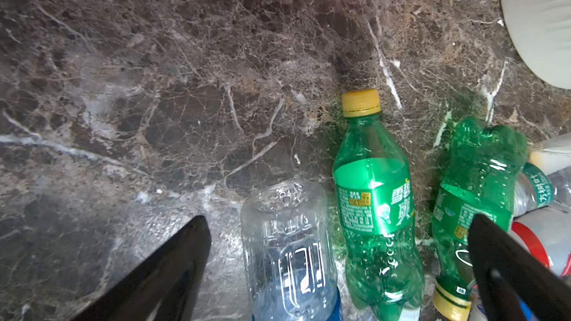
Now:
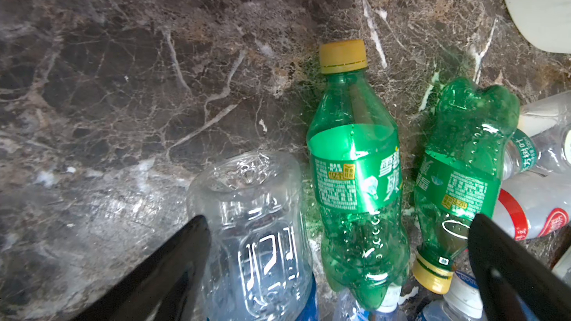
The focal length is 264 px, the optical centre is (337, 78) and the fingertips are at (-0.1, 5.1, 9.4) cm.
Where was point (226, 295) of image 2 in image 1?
[268, 296]
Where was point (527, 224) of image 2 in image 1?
[548, 261]
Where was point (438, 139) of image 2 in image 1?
[450, 173]
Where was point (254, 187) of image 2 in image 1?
[290, 209]
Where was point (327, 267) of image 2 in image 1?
[351, 287]
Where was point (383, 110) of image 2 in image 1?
[396, 146]
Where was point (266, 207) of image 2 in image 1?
[300, 225]
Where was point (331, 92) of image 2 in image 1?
[352, 131]
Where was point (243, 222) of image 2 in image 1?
[282, 236]
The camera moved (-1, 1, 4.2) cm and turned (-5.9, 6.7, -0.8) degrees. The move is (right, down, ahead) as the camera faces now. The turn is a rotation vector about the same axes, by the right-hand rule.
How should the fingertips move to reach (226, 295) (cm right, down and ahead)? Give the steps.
In image 1: (268, 296)
Lens distortion: small
Without the rotation = (268, 296) rotated by (5.9, -6.7, 0.8) degrees = (238, 259)
Disparity in y = 259 − 295 = -36 px
Pixels from centre = 259 − 78 = 181 px
Depth = (focal length × move down − pixels from centre × move ahead) / disparity = (264 × 1 − 181 × 4.2) / (-36) = (264 − 760.2) / (-36) = -496.2 / (-36) = 13.8 cm
Right of the camera ≈ -5.8 cm
Down from the camera ≈ 10.6 cm
From the fingertips = (right, down, depth) − fingertips = (-5.8, 10.6, 13.8) − (-0.1, 5.1, 9.4) = (-5.7, 5.5, 4.4) cm
Between the fingers? no
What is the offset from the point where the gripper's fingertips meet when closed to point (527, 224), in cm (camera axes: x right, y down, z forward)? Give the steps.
In image 1: (548, 261)
Lens distortion: small
Without the rotation = (548, 261) rotated by (5.9, -6.7, 0.8) degrees = (489, 214)
Disparity in x = 489 − 527 = -38 px
Pixels from centre = 489 − 337 = 152 px
Depth = (focal length × move right − pixels from centre × move ahead) / disparity = (264 × (-1) − 152 × 4.2) / (-38) = (-264 − 638.4) / (-38) = -902.4 / (-38) = 23.7 cm
Right of the camera ≈ 17.2 cm
Down from the camera ≈ 12.3 cm
From the fingertips = (right, down, depth) − fingertips = (17.2, 12.3, 23.7) − (-0.1, 5.1, 9.4) = (17.3, 7.2, 14.3) cm
Between the fingers? no
